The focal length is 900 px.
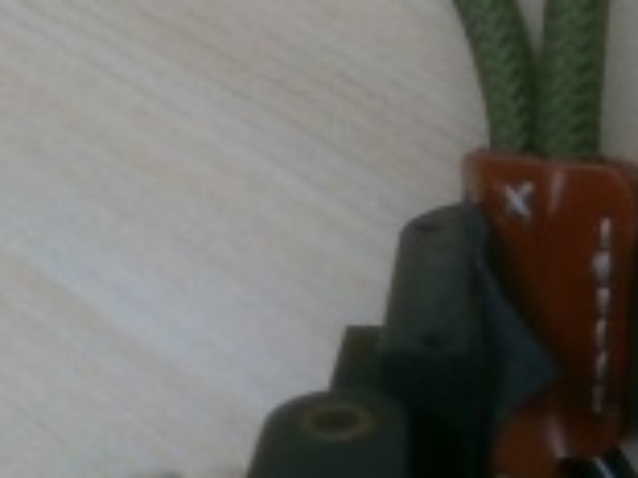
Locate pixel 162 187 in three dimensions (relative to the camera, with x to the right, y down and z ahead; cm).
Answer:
(-2.1, -0.7, 12.8)

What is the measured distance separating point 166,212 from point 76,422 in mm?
36

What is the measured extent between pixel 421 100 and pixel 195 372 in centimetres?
5.0

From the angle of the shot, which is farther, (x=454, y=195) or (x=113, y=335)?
(x=113, y=335)

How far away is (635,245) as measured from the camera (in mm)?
79

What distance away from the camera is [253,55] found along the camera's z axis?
12.0cm

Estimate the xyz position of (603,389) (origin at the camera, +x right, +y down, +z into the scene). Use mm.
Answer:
(27, 14, 82)

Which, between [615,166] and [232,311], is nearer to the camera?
[615,166]

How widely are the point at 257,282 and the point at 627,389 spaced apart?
0.057 m

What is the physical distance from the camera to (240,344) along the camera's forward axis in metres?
0.127

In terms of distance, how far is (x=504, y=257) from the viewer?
0.083 m

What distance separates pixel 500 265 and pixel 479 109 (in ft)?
0.104

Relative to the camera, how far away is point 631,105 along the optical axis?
10.1 cm

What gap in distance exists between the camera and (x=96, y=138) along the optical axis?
131mm

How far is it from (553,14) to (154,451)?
8.4 cm

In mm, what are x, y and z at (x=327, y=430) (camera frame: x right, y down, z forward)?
(1, 14, 68)

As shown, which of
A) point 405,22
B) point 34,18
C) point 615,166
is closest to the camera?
point 615,166

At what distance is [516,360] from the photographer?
0.269 feet

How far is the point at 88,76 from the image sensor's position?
0.425 ft

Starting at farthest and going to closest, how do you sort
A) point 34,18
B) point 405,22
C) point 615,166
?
point 34,18
point 405,22
point 615,166

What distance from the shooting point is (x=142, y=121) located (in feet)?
0.418

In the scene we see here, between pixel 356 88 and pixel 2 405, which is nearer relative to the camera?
pixel 356 88

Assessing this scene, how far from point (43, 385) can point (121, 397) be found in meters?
0.013
